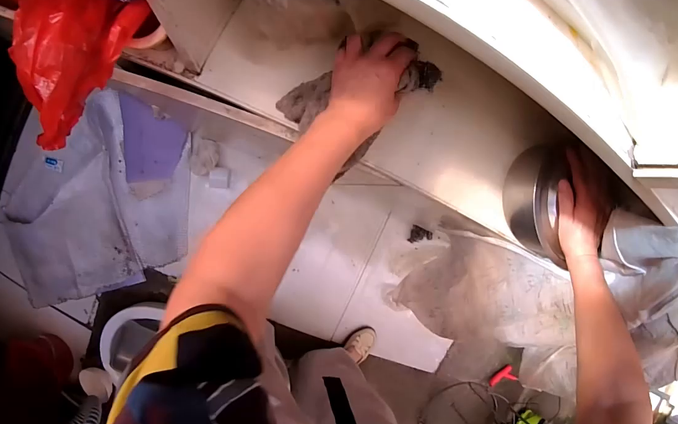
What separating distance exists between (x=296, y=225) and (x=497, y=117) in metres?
0.388

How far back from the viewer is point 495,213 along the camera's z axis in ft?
1.837

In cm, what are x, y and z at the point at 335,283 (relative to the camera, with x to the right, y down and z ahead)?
(-1.2, 23.5, 124.5)

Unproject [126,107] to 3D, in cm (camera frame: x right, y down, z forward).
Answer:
(-65.7, -32.7, 102.1)

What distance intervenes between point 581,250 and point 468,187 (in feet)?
0.635

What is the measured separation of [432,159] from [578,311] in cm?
29.3

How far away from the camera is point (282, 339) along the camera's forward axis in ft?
4.063

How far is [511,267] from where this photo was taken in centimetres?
62.2

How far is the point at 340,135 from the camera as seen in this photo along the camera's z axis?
0.365m

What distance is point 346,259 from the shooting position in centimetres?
125.3

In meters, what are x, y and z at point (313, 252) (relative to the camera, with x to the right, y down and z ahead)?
(-0.084, 0.132, 1.243)

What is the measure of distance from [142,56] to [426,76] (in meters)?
0.376

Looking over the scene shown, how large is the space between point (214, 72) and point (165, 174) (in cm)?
72.7

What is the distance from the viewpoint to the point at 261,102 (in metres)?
0.482

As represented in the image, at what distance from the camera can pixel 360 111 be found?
0.380m

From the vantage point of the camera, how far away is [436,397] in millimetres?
1310

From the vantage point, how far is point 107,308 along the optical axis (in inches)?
42.35
